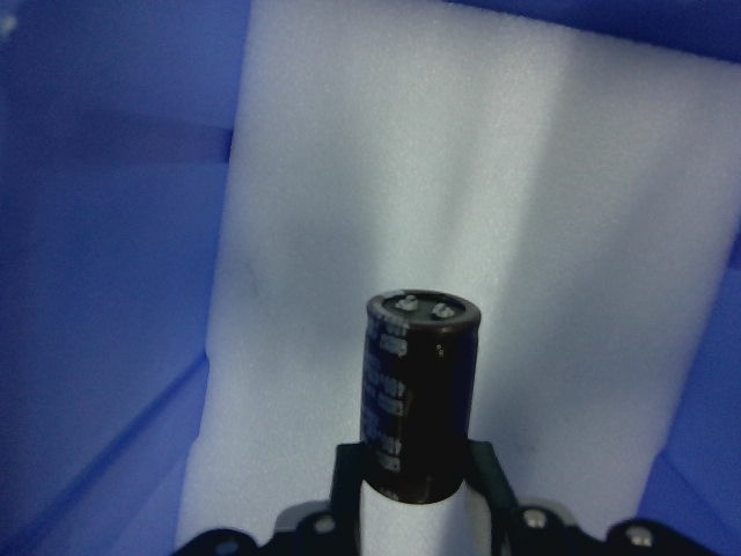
- In a list sorted by increasing x-coordinate, would an object exactly at the image centre come before or after the blue bin near column 119, row 89?
- after
- If the camera pans right, does the blue bin near column 119, row 89 leave the frame earlier or later than whatever is at the centre right now?
- earlier
